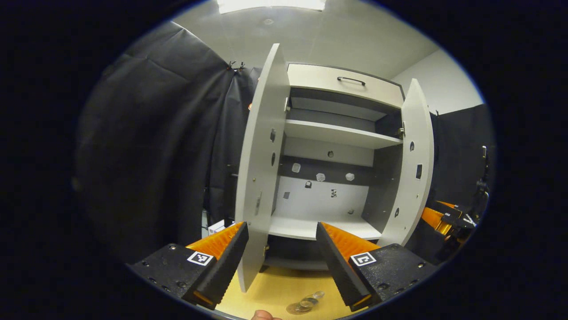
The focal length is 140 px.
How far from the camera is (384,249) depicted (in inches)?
2.38

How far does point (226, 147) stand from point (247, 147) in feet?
2.069

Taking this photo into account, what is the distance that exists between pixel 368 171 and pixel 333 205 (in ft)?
0.890

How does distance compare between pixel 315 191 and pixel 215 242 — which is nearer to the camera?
pixel 215 242

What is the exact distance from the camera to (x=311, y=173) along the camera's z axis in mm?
691

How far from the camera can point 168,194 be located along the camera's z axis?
466 millimetres

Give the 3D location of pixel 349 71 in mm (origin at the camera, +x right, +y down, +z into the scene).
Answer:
(273, -418, 418)

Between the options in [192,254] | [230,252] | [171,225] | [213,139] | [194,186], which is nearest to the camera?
[192,254]

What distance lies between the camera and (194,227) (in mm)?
627

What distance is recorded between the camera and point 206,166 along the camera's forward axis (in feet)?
2.263

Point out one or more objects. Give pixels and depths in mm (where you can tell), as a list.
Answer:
- grey cabinet (342, 89): 427 mm
- clear bottle (312, 298)
- wooden table (275, 288)
- round coaster (294, 309)

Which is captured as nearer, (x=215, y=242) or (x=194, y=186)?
(x=215, y=242)

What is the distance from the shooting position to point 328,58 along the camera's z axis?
1009mm

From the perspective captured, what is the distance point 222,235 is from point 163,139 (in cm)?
54.5

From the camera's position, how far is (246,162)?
0.203 metres

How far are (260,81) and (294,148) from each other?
0.518 metres

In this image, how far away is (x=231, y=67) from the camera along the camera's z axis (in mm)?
708

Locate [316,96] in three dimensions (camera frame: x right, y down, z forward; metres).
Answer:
(0.136, -0.303, 0.512)
